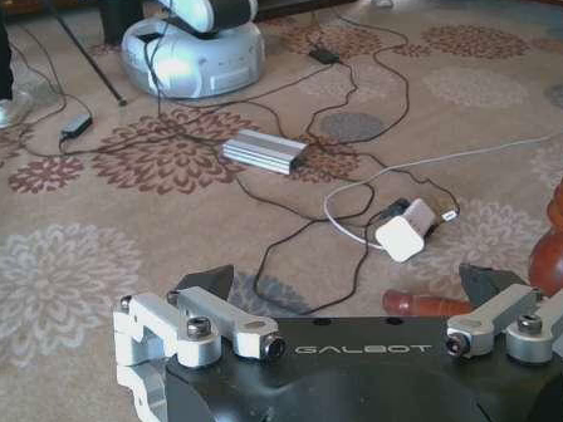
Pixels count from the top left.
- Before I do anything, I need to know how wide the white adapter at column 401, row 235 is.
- 9.7 cm
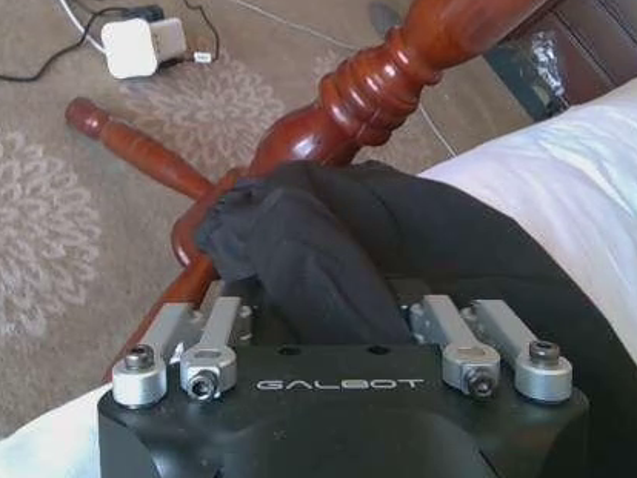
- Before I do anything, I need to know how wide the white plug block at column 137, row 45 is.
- 10.2 cm
